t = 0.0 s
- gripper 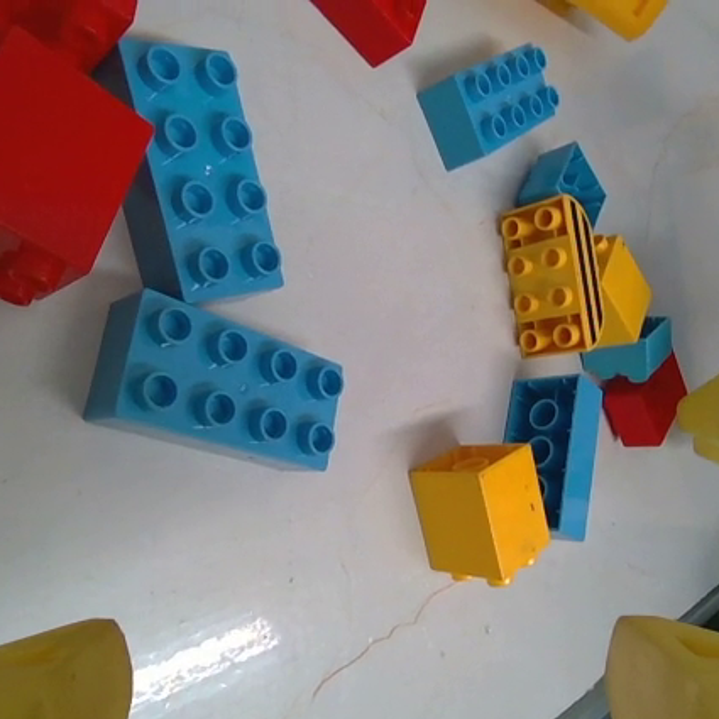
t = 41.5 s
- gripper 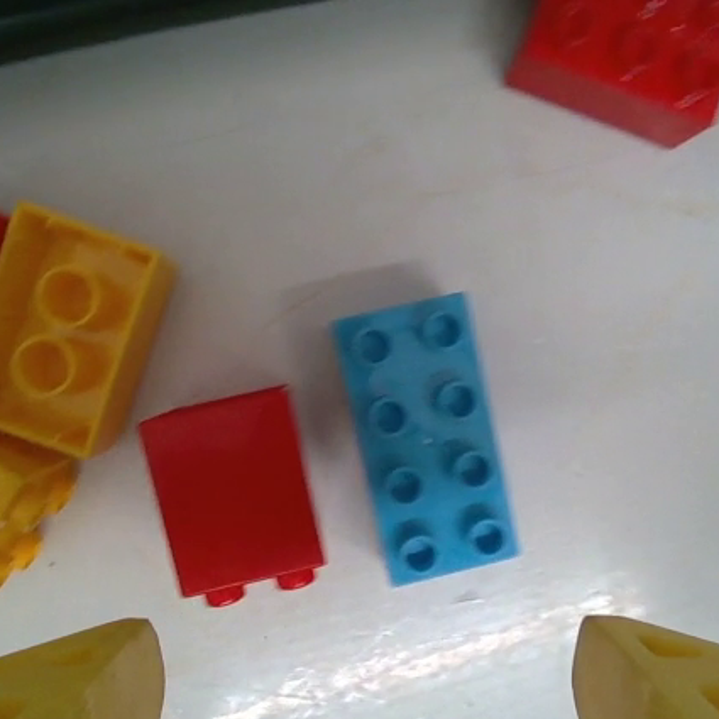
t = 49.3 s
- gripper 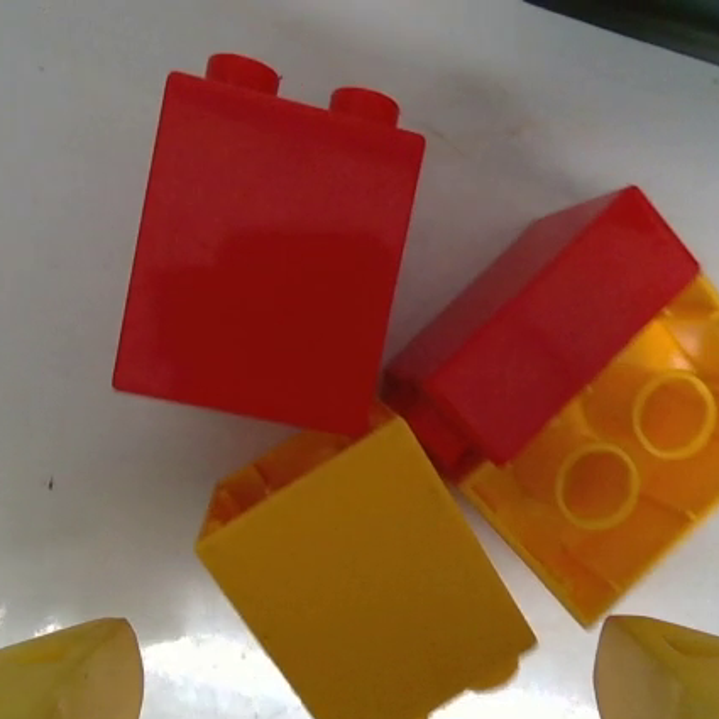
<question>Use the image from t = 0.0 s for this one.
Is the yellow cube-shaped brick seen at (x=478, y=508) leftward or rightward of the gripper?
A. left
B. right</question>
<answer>B.</answer>
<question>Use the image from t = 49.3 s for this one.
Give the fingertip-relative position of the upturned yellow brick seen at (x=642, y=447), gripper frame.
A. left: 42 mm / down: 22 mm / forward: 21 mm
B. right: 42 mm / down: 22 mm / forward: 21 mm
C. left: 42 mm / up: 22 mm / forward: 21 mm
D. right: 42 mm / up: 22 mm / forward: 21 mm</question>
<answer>D.</answer>
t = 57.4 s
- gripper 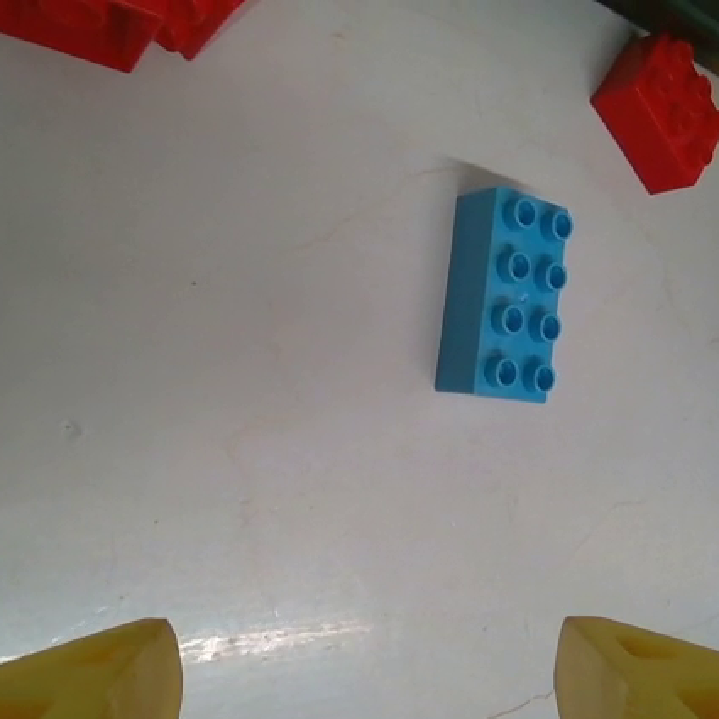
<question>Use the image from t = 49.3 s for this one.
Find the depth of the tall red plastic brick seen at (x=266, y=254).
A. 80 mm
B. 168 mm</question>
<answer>A.</answer>
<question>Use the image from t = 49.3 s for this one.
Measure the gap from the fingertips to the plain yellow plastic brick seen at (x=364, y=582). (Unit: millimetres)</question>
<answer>13 mm</answer>
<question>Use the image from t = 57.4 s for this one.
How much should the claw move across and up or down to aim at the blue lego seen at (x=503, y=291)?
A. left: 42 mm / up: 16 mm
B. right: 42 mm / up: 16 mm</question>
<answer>B.</answer>
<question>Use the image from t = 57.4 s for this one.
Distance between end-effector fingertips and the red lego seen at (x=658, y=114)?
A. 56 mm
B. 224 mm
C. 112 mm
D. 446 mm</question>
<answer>B.</answer>
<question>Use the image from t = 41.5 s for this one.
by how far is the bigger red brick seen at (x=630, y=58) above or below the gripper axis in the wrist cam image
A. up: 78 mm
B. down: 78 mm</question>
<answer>A.</answer>
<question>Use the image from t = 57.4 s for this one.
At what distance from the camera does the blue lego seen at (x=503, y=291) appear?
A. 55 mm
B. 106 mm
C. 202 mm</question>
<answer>C.</answer>
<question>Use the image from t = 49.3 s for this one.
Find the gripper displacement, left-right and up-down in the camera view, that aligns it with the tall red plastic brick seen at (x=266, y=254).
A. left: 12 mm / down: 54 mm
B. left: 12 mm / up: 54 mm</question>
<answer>B.</answer>
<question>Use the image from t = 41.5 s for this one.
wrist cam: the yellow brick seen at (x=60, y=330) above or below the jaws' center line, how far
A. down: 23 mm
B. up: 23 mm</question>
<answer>B.</answer>
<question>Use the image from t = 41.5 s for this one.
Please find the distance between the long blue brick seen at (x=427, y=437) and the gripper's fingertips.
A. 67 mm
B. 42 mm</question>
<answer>A.</answer>
